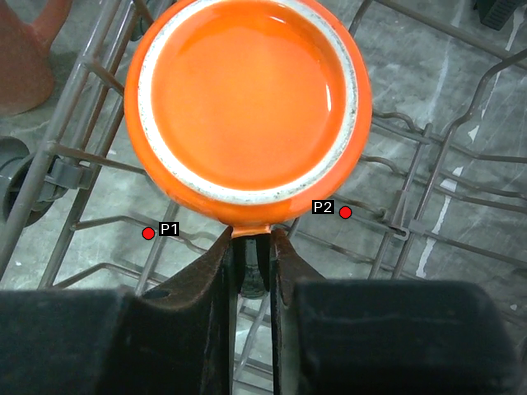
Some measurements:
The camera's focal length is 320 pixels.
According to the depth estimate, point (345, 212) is 20.0 cm from the camera.
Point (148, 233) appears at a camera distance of 19.2 cm.
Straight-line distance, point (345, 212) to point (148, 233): 12.0 cm.
